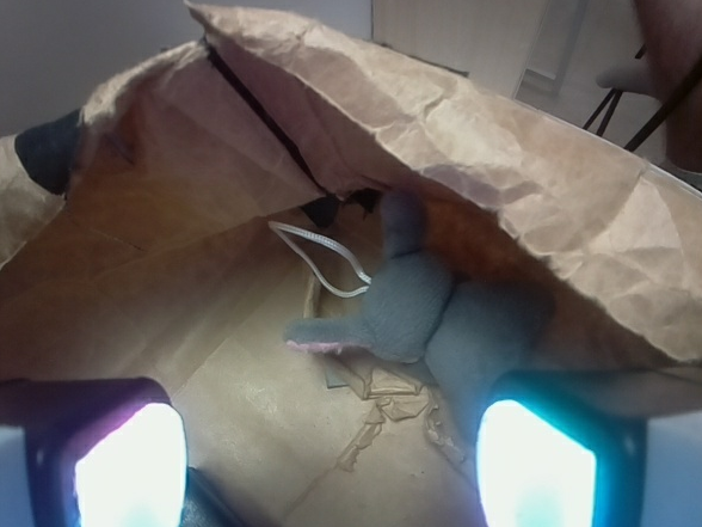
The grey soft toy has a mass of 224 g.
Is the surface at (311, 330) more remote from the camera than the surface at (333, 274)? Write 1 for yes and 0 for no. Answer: 0
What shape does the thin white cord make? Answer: It makes a long, narrow loop.
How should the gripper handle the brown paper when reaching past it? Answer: It should move slowly and avoid snagging the edges, since crumpled paper can tear easily.
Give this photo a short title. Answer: Plush toy in paper bag
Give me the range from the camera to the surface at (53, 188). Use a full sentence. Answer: Measured from the camera, the surface at (53, 188) is 7.1cm away.
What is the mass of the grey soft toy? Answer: The grey soft toy has a mass of 224 g.
